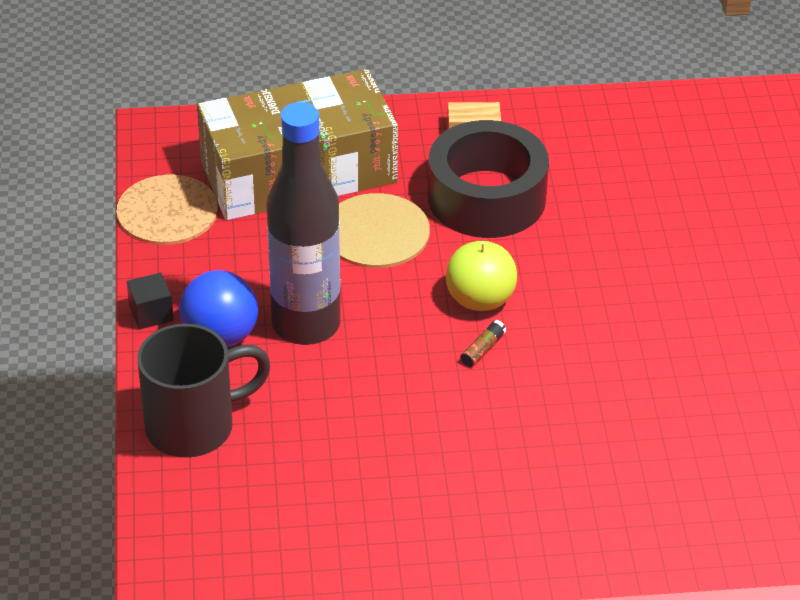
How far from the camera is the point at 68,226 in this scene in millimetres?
2892

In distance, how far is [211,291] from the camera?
1.84 meters

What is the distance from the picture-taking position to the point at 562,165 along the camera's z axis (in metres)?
2.06

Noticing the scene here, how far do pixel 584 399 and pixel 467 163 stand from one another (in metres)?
0.30

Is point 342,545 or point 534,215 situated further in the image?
point 534,215

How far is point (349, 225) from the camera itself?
1.99 m

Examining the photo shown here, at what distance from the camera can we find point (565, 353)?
1.89m

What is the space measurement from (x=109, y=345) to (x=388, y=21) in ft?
2.46

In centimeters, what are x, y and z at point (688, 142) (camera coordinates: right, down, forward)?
(27.4, -15.0, 208.8)

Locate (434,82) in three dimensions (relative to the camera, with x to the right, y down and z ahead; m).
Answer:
(0.049, -0.308, 3.115)

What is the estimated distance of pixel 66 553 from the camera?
8.194ft

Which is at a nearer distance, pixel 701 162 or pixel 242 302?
pixel 242 302

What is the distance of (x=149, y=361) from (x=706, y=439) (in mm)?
462

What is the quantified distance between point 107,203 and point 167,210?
937 mm

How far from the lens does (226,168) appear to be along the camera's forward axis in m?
1.96

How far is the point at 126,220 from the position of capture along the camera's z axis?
2.00 m

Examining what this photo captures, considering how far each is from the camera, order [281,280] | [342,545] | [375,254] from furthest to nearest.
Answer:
[375,254], [281,280], [342,545]

